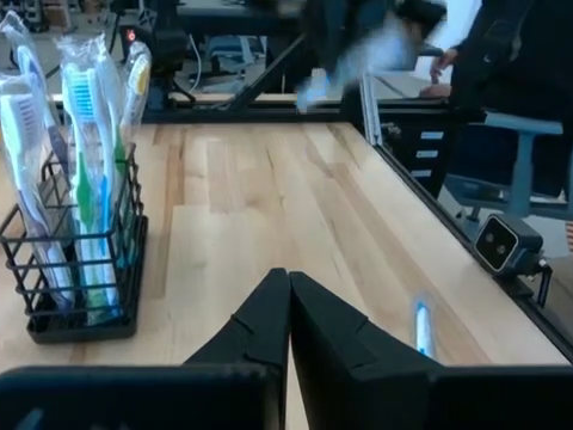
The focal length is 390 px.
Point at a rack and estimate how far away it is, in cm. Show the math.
Location: (56, 326)
Opposite edges: (65, 175), (84, 340)
Span in pixels = sqrt((84 - 65)^2 + (340 - 175)^2) = 166 px
True span: about 13.3 cm
Depth = focal length * true span / span in pixels = 390 * 13.3 / 166 = 31.2 cm
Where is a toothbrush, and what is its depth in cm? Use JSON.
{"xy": [19, 124], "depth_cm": 19.8}
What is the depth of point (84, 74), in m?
0.227
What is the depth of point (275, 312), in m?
0.078
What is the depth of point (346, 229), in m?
0.450
